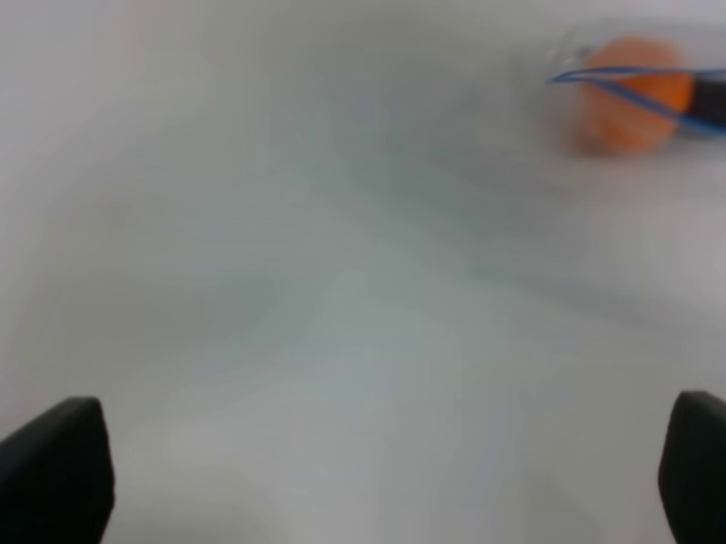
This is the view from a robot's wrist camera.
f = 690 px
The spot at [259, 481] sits 363mm from the camera.
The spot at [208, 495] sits 358mm from the camera.
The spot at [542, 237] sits 452mm from the camera.
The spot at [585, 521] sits 355mm from the camera.
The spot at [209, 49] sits 545mm from the camera.
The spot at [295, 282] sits 430mm from the camera.
